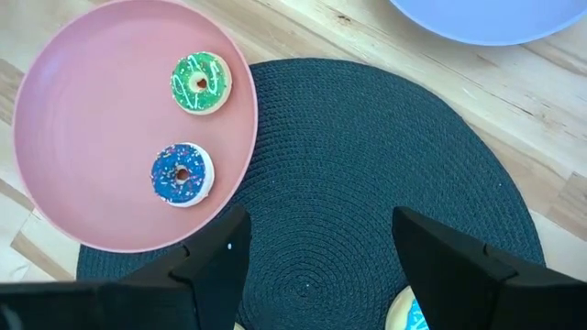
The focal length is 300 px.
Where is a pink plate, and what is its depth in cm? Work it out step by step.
Position in the image: (74, 128)
Edges: (45, 215), (225, 36)
Size in pixels = sqrt((225 - 45)^2 + (215 - 36)^2) = 254 px
Actual size ≈ 19.6 cm
Distance from the camera = focal length * actual size / size in pixels = 300 * 19.6 / 254 = 23.1 cm
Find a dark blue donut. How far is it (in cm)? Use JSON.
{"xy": [182, 172], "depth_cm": 23.3}
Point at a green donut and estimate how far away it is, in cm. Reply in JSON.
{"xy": [201, 82], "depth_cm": 23.1}
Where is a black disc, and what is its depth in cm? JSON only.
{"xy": [368, 202], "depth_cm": 24.1}
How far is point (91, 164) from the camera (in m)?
0.250
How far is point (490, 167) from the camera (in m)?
0.236
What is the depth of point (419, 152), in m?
0.240
